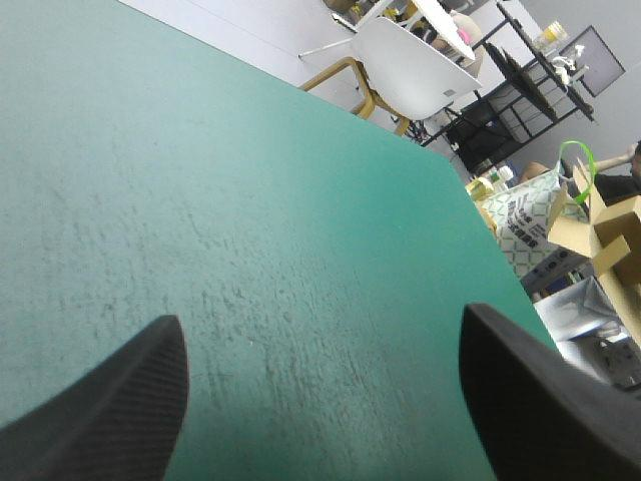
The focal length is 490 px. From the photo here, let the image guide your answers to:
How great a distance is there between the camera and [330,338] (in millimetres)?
398

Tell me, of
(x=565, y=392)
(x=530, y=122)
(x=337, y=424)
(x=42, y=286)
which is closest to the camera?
(x=565, y=392)

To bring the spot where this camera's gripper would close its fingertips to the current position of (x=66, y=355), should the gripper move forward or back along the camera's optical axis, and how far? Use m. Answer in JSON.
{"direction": "forward", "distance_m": 0.127}

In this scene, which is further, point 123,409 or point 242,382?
point 242,382

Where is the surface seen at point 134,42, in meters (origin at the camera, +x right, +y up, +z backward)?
(-0.154, 0.146, -0.422)

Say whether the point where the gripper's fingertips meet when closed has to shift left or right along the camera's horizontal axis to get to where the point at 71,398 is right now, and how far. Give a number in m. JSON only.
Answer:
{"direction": "left", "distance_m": 0.041}

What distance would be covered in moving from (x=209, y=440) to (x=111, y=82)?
0.26 metres

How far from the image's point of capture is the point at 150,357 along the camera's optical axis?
0.10 metres

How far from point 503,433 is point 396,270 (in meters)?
0.44

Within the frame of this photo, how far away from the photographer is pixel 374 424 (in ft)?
1.25

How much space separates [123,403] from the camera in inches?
3.39

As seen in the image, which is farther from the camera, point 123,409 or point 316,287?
point 316,287

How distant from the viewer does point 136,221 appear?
0.32 metres

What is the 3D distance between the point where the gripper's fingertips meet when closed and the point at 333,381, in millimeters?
272

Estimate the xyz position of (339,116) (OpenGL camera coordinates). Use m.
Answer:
(0.029, 0.129, -0.647)

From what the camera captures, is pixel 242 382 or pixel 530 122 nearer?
pixel 242 382

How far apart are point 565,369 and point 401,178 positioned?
1.995 ft

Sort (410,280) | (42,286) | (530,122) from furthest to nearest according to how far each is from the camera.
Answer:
(530,122) → (410,280) → (42,286)

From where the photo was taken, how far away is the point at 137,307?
0.29 metres

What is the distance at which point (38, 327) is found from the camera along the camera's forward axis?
24.5cm

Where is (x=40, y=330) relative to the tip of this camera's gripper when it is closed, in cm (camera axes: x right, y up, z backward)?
(-13.6, -2.4, -12.4)

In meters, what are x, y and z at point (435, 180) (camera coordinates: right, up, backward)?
(0.188, 0.055, -0.785)

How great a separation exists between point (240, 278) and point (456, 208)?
19.89 inches

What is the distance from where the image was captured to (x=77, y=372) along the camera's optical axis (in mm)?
247

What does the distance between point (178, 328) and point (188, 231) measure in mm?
242

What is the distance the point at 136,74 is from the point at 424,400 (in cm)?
37.1

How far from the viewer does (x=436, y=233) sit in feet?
2.19
